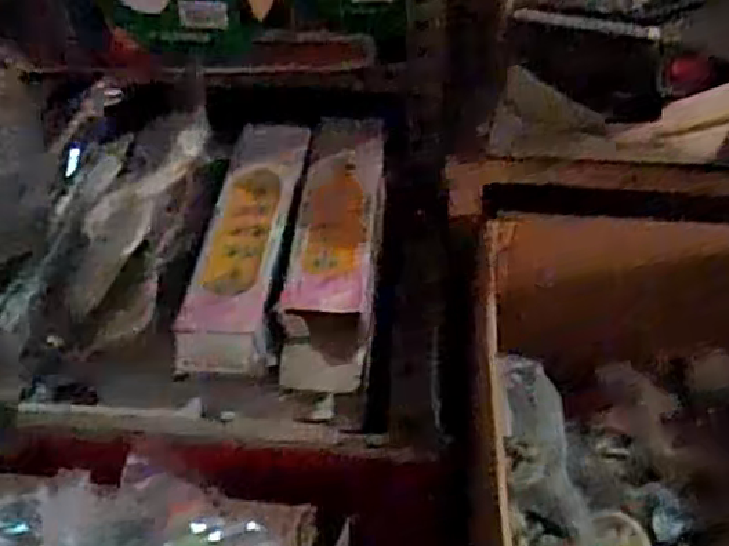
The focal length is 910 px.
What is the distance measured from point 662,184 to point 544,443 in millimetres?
242

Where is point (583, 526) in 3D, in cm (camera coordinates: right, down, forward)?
(17.4, 20.1, 71.9)

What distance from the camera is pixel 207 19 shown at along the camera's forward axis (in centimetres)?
69.7

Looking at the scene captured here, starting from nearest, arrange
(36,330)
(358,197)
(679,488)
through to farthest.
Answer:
(36,330) < (358,197) < (679,488)

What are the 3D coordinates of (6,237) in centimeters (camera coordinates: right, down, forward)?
(-23.9, -2.4, 61.6)

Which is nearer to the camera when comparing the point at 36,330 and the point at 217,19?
the point at 36,330

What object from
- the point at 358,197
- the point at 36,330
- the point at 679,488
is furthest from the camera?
the point at 679,488

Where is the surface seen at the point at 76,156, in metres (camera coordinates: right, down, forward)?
(-0.206, -0.084, 0.659)

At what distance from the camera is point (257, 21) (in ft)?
2.32

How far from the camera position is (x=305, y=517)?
59.8 centimetres

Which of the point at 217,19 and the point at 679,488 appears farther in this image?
the point at 679,488

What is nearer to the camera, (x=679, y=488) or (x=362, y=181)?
(x=362, y=181)

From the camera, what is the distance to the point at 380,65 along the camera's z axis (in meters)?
0.74

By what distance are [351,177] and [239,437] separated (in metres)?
0.22

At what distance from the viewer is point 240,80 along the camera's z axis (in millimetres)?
726

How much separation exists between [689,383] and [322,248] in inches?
14.68

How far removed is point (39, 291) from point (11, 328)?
1.18 inches

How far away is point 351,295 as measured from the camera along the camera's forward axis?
24.42 inches

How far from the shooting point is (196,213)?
28.26 inches

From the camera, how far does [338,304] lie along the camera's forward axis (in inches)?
24.29

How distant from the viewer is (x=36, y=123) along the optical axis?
0.66m

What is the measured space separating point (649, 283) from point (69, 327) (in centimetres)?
48.8
